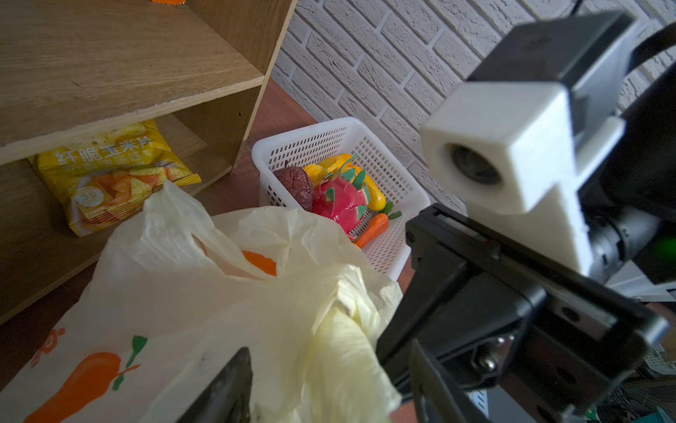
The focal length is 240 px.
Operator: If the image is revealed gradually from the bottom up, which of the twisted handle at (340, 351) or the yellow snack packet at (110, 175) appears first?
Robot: the twisted handle
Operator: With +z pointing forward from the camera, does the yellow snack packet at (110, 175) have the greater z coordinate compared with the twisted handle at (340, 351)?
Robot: yes
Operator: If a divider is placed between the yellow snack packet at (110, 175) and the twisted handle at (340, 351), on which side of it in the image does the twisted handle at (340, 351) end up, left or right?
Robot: right
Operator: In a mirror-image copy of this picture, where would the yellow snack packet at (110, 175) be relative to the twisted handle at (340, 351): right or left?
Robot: right
